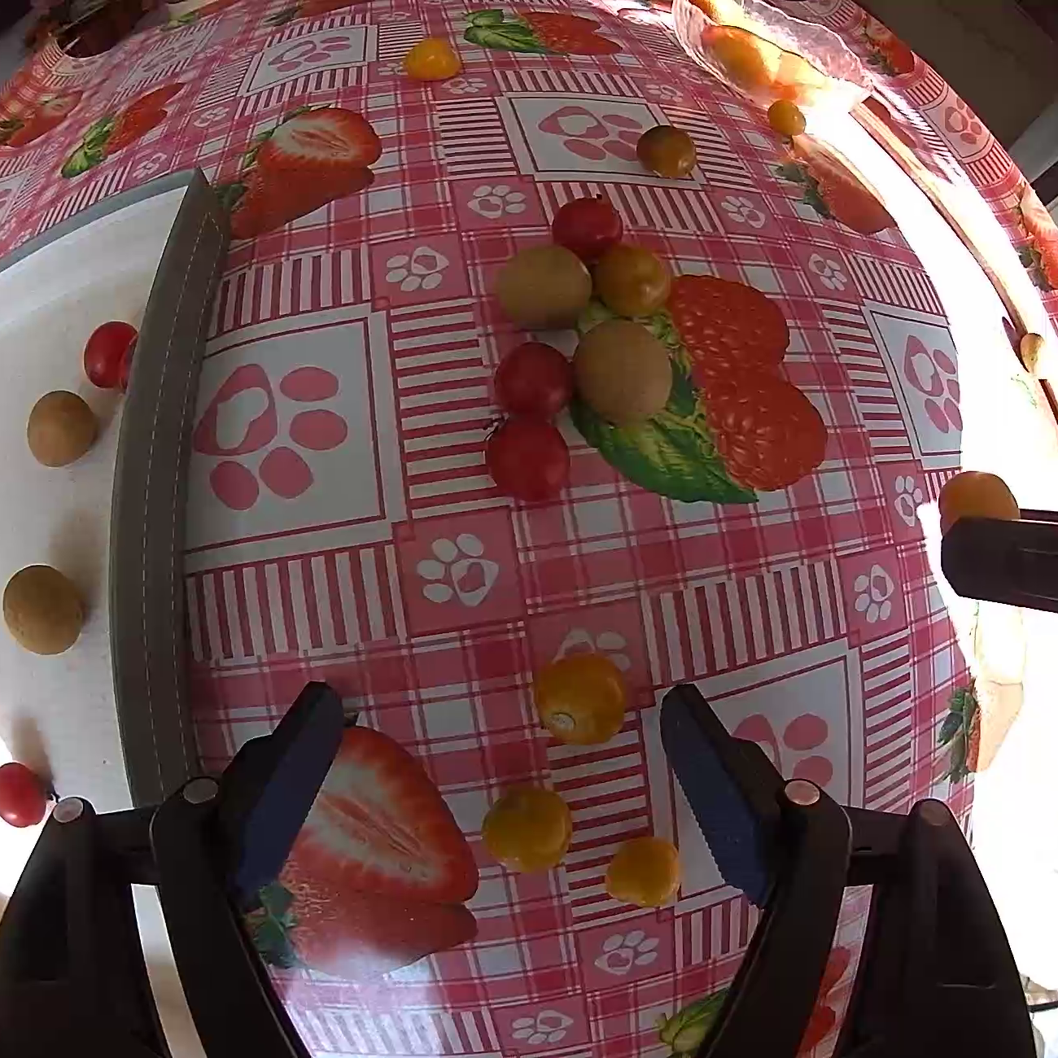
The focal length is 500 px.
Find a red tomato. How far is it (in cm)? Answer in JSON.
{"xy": [527, 461], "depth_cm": 11.2}
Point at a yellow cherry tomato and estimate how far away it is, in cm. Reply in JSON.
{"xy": [527, 828], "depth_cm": 10.2}
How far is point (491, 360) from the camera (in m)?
0.130
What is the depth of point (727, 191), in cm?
14.5
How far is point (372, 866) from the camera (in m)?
0.112
